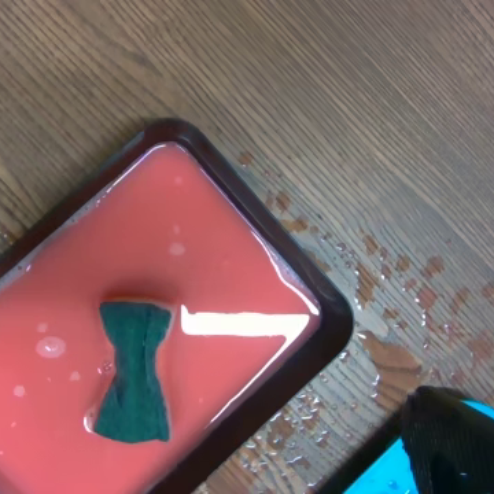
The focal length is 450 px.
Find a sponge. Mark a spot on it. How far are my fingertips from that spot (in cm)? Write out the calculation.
Where the fingertips would meet: at (184, 405), depth ≈ 9.5 cm
Sponge: at (131, 419), depth ≈ 28.0 cm
Forward = object depth − fingertip depth = 28.0 − 9.5 = 18.5 cm
Right of the fingertips ≈ -3.6 cm
Down from the fingertips ≈ 7.4 cm
Straight-line distance = √(forward² + right² + down²) = √(18.5² + (-3.6)² + 7.4²) = 20.2 cm
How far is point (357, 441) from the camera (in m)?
0.328
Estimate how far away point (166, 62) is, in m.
0.311
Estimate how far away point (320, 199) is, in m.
0.323
